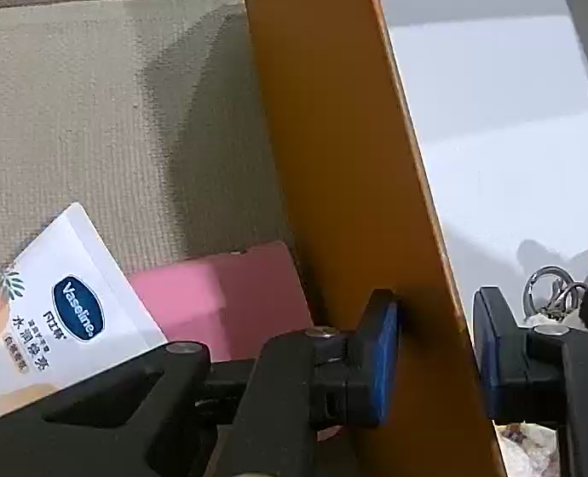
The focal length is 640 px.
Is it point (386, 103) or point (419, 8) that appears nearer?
point (386, 103)

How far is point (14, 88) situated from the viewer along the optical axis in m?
0.230

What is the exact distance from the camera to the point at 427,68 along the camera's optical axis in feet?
0.880

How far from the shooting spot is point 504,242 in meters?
0.258

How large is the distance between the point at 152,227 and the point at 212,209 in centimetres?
2.4

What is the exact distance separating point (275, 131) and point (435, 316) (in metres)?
0.116

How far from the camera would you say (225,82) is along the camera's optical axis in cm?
24.8

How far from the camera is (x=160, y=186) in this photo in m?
0.234

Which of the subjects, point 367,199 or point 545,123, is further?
point 545,123

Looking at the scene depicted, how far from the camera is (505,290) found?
252 millimetres

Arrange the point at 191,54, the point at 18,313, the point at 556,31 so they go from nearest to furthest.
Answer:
the point at 18,313 < the point at 191,54 < the point at 556,31

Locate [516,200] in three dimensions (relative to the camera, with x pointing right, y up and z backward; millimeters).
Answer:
(96, 16, -263)

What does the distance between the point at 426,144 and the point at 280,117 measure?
71 millimetres

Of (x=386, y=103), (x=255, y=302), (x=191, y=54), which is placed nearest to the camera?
(x=386, y=103)

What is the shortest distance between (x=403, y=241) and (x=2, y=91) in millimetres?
173

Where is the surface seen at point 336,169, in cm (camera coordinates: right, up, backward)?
(1.2, 2.0, -18.1)

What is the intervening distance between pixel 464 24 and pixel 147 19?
0.146 metres

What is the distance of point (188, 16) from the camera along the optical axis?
0.251m

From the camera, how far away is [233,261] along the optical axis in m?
0.214

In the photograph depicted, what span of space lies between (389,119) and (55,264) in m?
0.106

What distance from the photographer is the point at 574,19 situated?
29.5cm

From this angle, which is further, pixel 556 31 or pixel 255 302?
pixel 556 31

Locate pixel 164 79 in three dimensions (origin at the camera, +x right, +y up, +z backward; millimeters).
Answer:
(-53, 61, -243)
